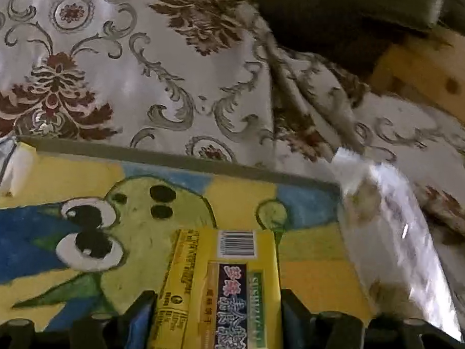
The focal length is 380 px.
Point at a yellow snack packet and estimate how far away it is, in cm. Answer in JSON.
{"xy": [216, 343], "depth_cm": 11.6}
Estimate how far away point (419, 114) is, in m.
0.465
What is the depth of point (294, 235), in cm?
36.0
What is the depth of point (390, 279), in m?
0.169
